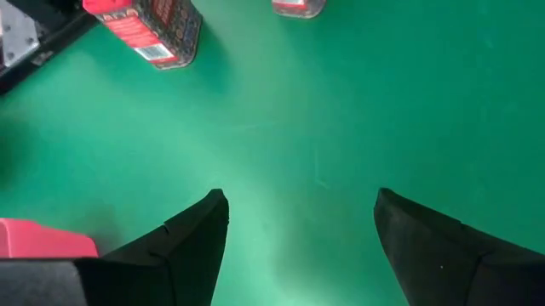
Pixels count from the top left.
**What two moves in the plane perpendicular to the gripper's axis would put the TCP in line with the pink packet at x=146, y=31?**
Left by 113mm and up by 75mm.

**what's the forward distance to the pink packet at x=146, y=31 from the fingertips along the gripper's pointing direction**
142mm.

